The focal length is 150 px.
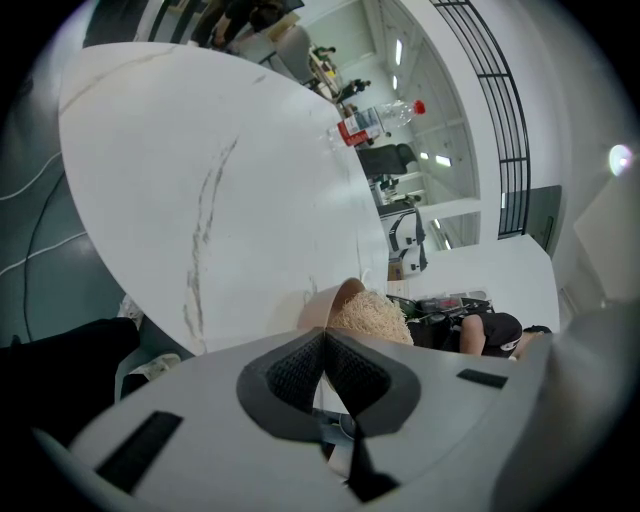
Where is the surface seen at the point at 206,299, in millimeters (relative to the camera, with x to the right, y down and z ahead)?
(-75, 29, 83)

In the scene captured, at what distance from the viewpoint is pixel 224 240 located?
0.100m

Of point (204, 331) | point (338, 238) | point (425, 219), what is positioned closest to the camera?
point (204, 331)

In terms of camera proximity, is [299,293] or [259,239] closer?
[259,239]

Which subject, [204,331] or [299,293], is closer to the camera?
[204,331]

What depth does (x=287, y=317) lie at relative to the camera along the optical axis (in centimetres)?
13.9

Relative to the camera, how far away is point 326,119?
1.073ft

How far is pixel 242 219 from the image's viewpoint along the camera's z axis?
115 mm

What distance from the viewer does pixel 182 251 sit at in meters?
0.074

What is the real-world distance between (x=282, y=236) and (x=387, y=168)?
5.328 feet

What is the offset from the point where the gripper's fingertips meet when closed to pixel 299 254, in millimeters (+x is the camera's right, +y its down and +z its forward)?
(-33, -54, 59)

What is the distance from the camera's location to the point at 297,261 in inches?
6.49

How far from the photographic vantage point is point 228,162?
4.17 inches

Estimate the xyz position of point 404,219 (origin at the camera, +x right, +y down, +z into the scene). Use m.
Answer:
(1.171, -0.497, 1.942)

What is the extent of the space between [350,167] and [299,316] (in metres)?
0.428

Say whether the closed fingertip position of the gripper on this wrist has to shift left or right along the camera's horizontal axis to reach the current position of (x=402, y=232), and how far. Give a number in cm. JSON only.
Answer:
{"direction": "right", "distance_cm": 113.6}

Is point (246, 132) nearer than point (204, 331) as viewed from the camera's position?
No

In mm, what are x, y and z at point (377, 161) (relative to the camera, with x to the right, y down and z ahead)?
(587, -975, 1378)

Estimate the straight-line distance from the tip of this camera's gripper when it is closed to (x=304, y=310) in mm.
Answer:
52

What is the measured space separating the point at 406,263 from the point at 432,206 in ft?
4.182

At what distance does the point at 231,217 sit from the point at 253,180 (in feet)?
0.153

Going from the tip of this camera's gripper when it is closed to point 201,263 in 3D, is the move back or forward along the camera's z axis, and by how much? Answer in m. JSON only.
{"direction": "back", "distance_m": 0.026}

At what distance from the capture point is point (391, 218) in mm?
2027

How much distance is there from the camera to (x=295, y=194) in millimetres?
178

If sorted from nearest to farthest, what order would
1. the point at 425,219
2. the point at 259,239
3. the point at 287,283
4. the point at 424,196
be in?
the point at 259,239 < the point at 287,283 < the point at 425,219 < the point at 424,196

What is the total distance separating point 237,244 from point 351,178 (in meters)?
0.385

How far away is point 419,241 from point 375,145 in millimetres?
5002
